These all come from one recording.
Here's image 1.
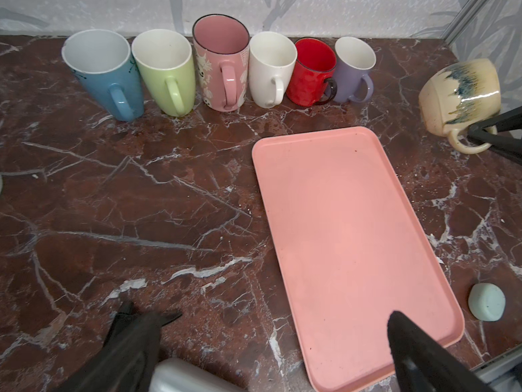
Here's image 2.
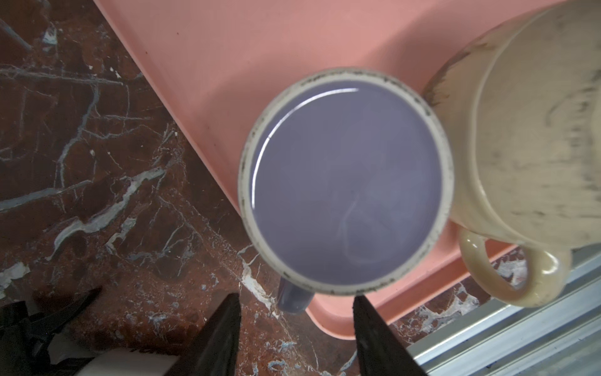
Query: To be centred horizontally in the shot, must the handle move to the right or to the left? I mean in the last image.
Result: left
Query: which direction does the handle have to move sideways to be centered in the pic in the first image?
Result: right
